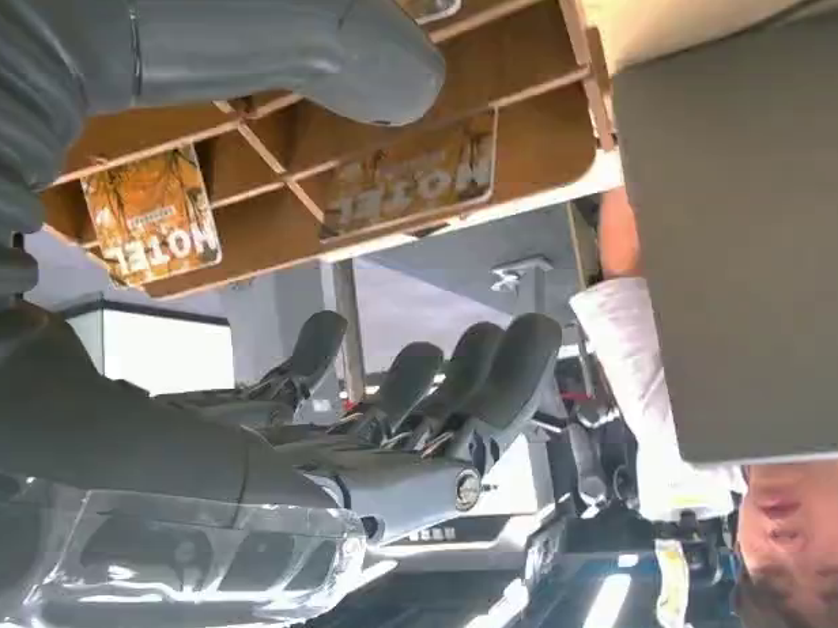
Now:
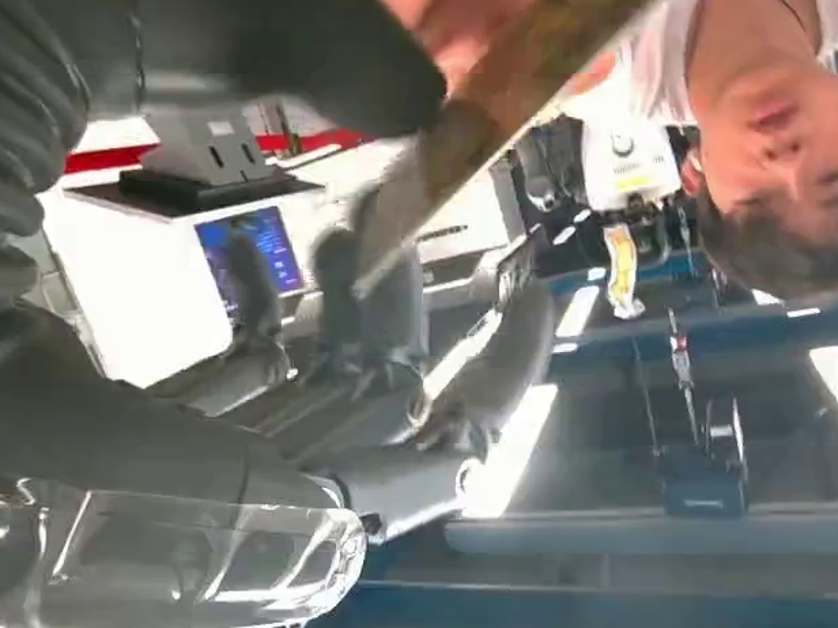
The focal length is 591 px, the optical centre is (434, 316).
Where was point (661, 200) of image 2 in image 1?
[715, 520]
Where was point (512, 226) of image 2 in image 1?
[541, 492]
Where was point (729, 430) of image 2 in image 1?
out of view
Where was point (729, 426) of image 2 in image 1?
out of view
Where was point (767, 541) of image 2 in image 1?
out of view
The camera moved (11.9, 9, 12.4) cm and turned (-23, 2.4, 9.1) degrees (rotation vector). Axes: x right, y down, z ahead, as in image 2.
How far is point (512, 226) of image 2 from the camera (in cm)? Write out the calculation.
In image 1: (541, 492)
Lens distortion: small
Without the rotation = (541, 492) rotated by (23, -2.4, -9.1) degrees = (519, 234)
Shift in y = 234 - 226 = 8 px, too small to triangulate
Estimated depth: about 590.8 cm
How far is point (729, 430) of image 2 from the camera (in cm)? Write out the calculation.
In image 1: out of view, so can't triangulate
Estimated depth: about 185.0 cm
